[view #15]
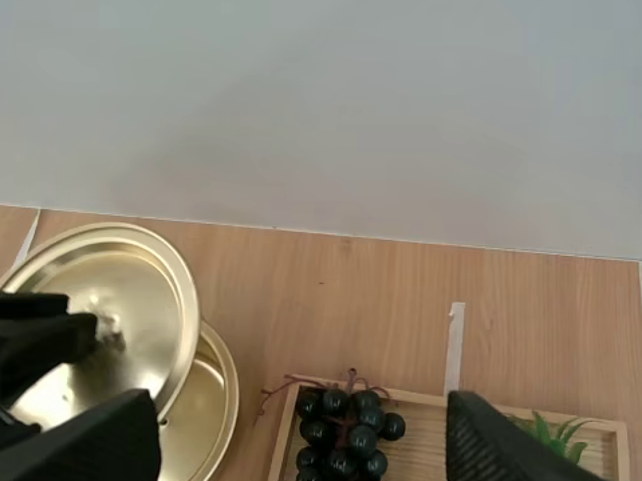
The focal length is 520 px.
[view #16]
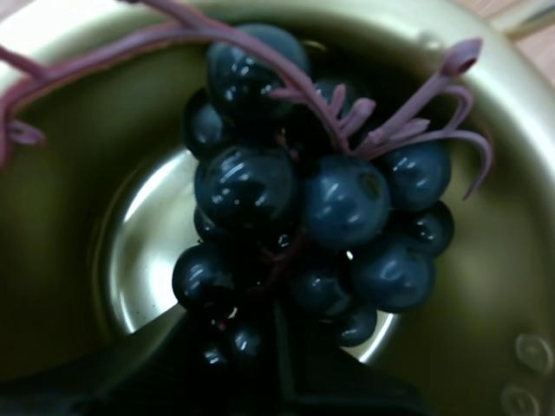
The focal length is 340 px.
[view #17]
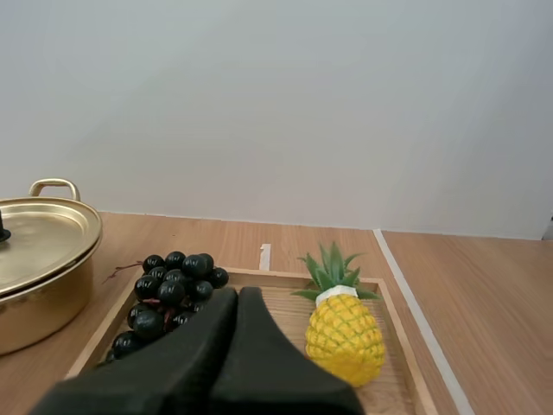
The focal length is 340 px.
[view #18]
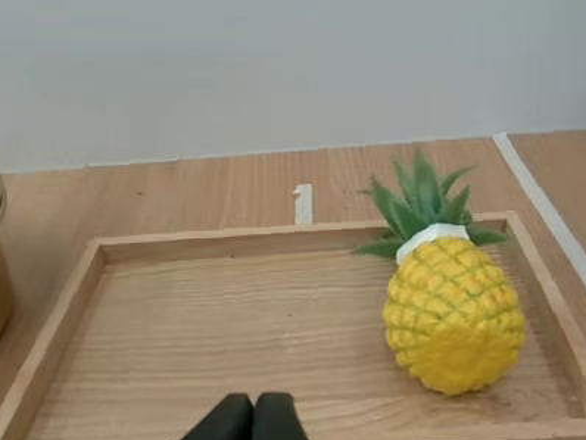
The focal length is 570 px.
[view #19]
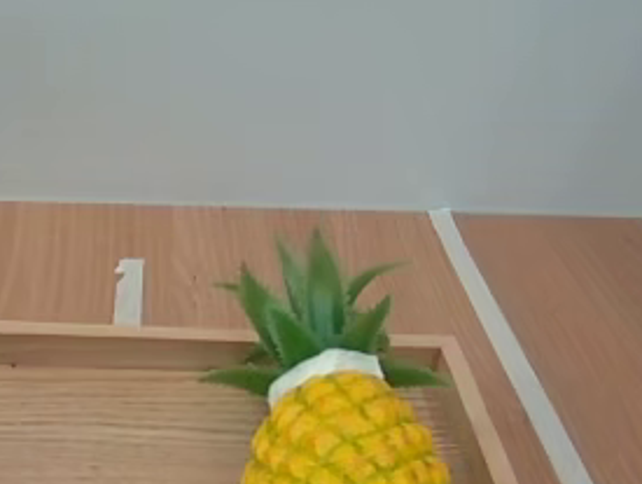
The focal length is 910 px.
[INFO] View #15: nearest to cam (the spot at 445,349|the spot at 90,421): the spot at 90,421
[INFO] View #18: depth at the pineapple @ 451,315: 220 mm
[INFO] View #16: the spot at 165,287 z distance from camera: 137 mm
